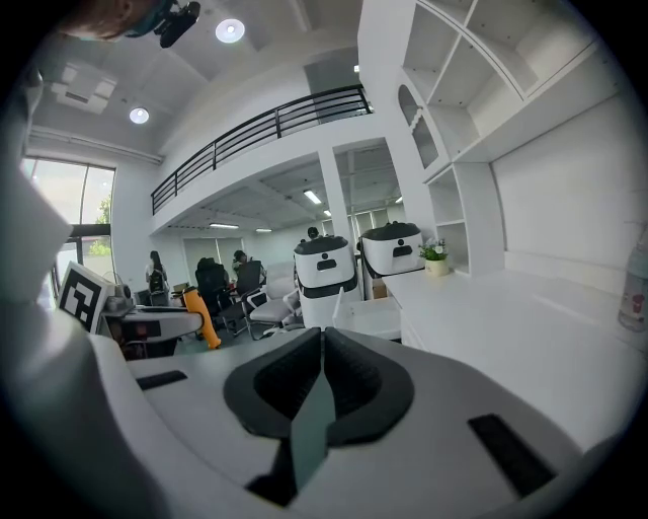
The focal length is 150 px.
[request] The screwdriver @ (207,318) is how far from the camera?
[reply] 17.5cm
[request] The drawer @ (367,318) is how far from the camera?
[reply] 80.7cm
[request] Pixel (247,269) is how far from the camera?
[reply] 200.4cm
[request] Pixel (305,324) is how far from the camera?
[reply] 140.3cm
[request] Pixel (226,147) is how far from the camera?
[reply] 244.2cm
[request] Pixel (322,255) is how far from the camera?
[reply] 127.8cm
